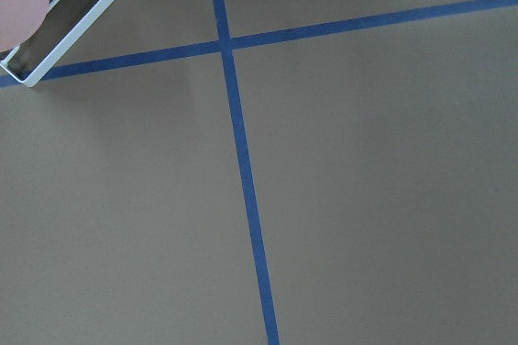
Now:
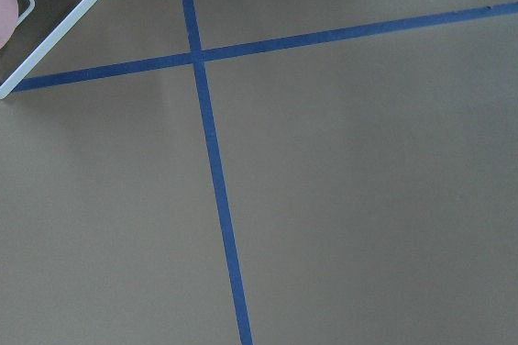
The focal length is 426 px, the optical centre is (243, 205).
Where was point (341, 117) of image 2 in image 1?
[372, 107]
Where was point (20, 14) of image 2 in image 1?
[50, 1]
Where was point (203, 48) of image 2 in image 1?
[231, 36]
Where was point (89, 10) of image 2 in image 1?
out of view
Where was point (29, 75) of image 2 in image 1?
[58, 63]
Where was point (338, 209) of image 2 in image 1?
[367, 201]
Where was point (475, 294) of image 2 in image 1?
[508, 290]
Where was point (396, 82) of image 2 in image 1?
[429, 70]
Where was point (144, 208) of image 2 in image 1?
[171, 198]
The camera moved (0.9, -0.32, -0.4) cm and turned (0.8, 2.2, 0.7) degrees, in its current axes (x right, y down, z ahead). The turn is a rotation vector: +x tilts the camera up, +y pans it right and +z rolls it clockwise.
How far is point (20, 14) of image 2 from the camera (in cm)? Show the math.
Match in image 1: (50, 1)
Lens distortion: small
Without the rotation = (50, 1) rotated by (-0.8, -2.2, -0.7) degrees = (29, 7)
Parallax in x = 29 - 20 = 9 px, too small to triangulate
Depth by eye ≈ 35.6 cm
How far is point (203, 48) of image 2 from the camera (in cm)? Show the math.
Match in image 1: (231, 36)
Lens distortion: small
Without the rotation = (231, 36) rotated by (-0.8, -2.2, -0.7) degrees = (213, 43)
Parallax in x = 213 - 203 = 10 px
Pixels from centre = 213 - 243 = -30 px
Depth = (focal length · move right - pixels from centre · move ahead) / parallax = (426 · 0.9 - (-30) · (-0.4)) / 10 = (383.4 - 12) / 10 = 371.4 / 10 = 37.1 cm
